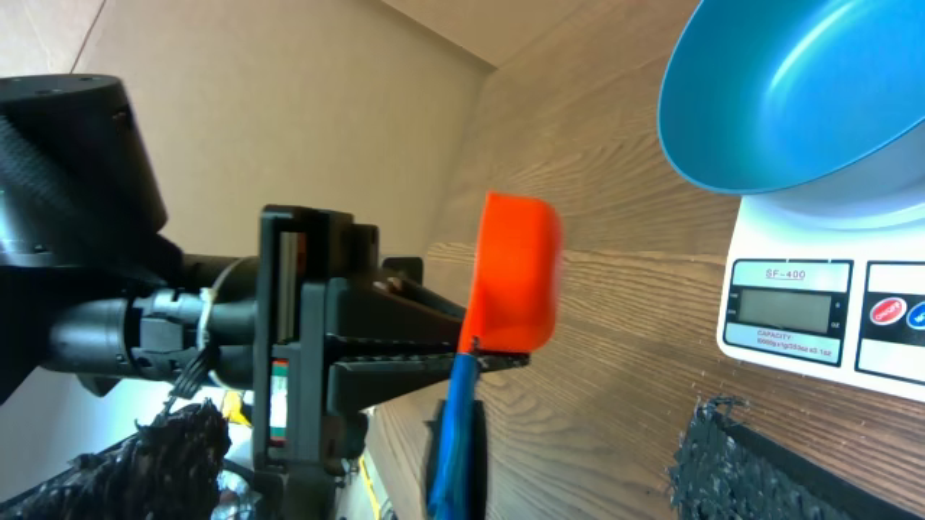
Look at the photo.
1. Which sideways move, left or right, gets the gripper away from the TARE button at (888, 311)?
Left
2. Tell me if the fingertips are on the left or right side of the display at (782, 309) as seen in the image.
Left
